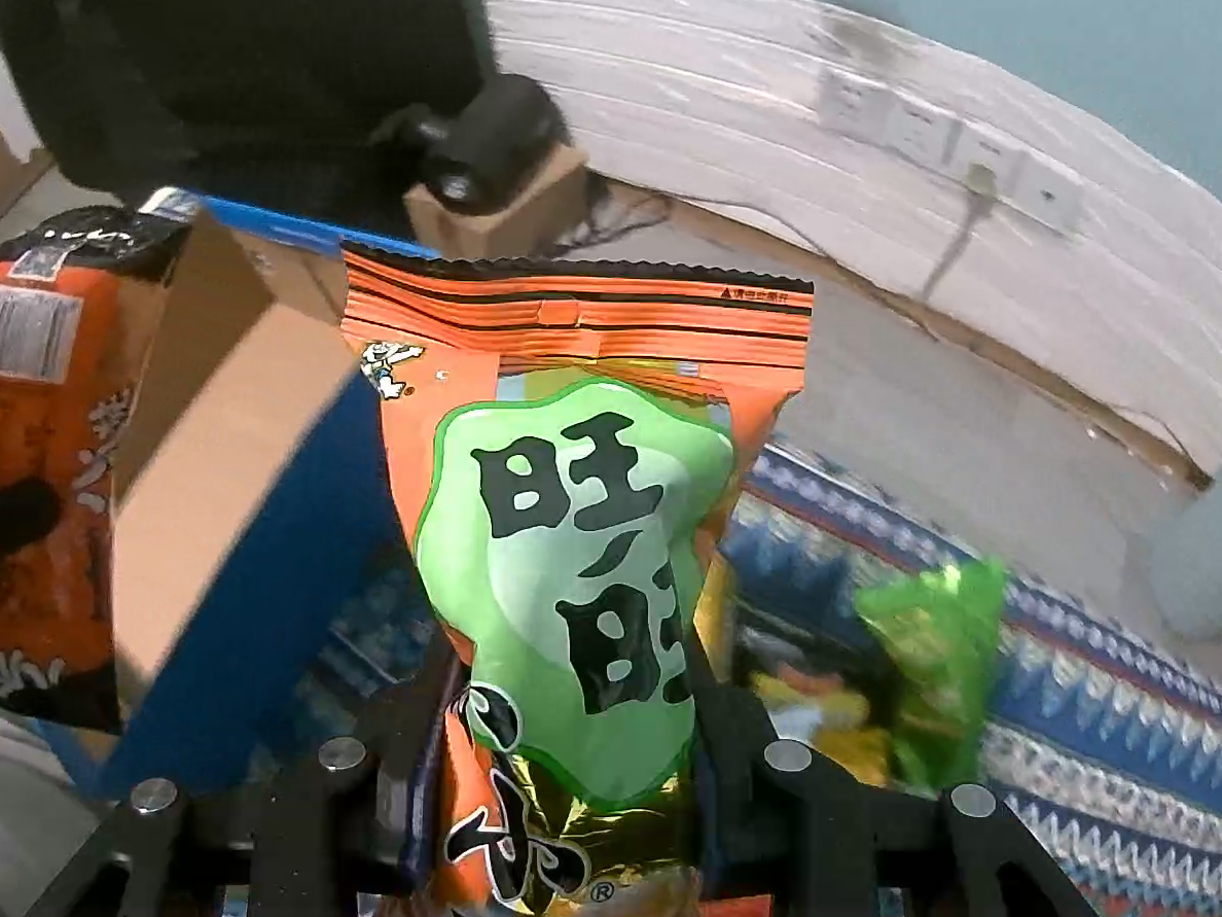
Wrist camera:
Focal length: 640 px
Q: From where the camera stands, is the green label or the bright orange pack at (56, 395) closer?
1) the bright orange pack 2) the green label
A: 2
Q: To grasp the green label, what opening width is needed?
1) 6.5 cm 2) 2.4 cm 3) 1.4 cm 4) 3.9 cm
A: 4
